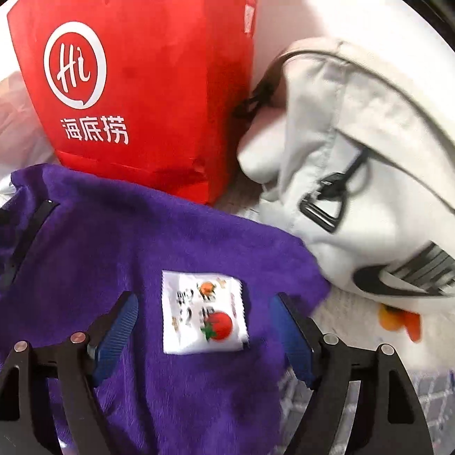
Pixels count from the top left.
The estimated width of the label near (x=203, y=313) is 2.4 in.
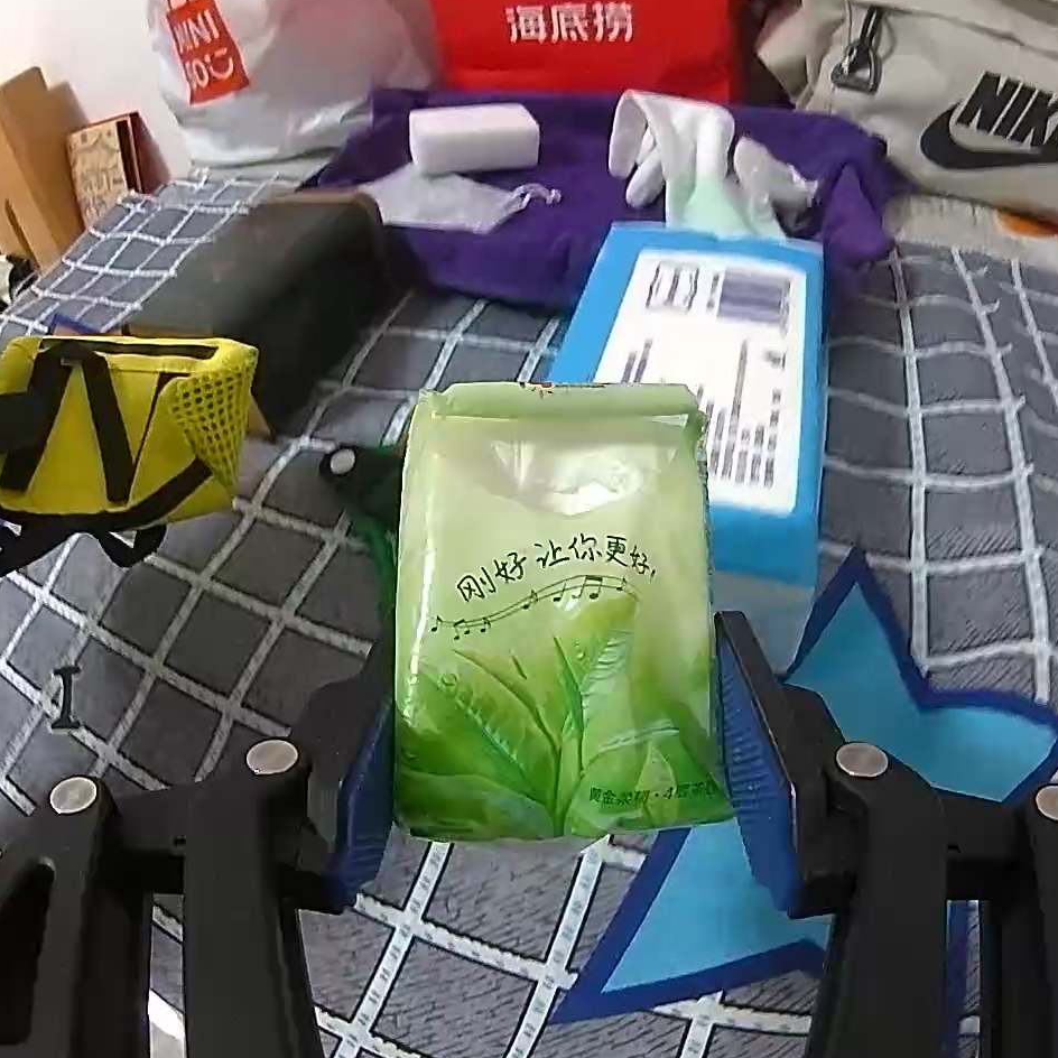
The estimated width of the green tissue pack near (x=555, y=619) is 1.9 in.
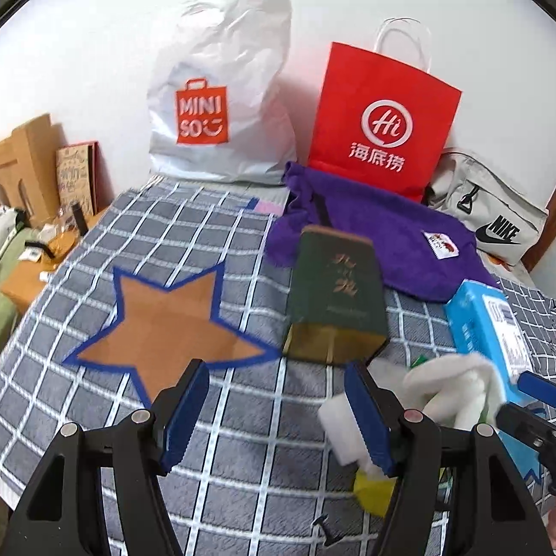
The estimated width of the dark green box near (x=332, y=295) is 3.1 in.
